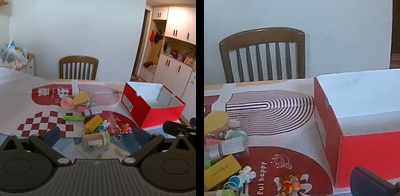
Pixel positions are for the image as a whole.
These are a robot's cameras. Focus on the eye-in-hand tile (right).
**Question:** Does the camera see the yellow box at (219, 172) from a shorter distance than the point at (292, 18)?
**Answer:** yes

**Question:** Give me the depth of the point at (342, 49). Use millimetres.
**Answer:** Looks like 1425 mm.

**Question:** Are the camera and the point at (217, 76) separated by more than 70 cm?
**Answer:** yes

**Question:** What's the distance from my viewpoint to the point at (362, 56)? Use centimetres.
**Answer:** Estimated at 145.8 cm.

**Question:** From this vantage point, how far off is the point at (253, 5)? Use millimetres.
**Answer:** Depth: 1258 mm.

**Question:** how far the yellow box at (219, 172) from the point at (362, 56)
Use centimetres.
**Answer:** Close to 123.4 cm.

